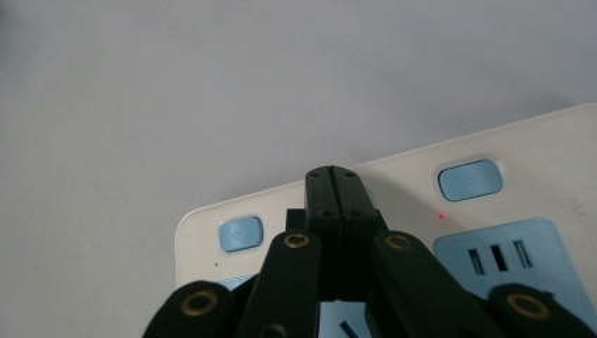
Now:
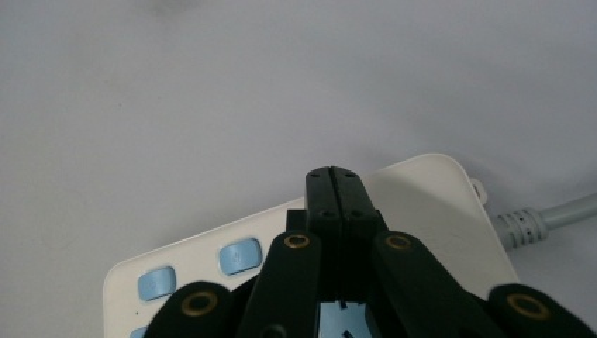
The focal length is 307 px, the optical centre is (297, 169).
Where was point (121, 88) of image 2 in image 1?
[186, 32]
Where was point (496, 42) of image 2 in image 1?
out of view
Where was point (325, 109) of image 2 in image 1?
[431, 60]
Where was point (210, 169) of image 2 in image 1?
[289, 121]
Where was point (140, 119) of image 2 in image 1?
[207, 65]
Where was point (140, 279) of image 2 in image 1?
[220, 228]
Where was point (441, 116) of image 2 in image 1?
[582, 71]
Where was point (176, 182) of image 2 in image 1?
[248, 133]
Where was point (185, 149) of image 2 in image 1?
[259, 99]
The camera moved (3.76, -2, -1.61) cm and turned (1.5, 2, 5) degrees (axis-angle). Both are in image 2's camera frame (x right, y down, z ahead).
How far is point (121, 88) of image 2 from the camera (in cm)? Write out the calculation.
Match in image 1: (186, 32)
Lens distortion: small
With the camera's turn undone = (186, 32) rotated by (-1.5, -2, -5) degrees = (164, 50)
Parallax in x = 164 - 121 = 43 px
Pixels from centre = 164 - 297 = -133 px
Depth = (focal length × move right - pixels from centre × move ahead) / parallax = (307 × 3.76 - (-133) × (-1.61)) / 43 = (1154.32 - 214.13) / 43 = 940.19 / 43 = 21.9 cm
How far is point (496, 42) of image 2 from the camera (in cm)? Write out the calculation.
Match in image 1: out of view, so can't triangulate
Estimated depth ≈ 14.0 cm
